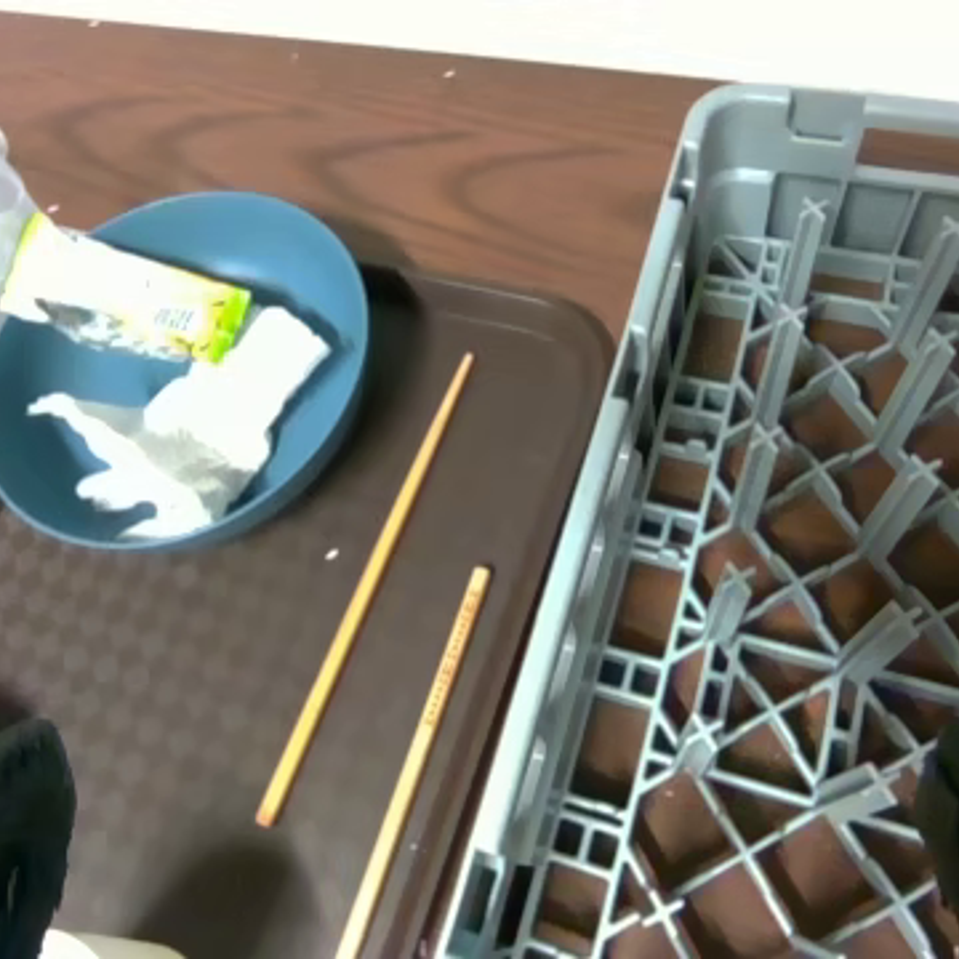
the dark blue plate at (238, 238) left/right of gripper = left
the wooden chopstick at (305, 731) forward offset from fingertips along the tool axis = 22.2 centimeters
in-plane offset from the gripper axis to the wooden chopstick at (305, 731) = left 7.8 centimeters, down 18.5 centimeters
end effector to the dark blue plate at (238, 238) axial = 40.0 centimeters
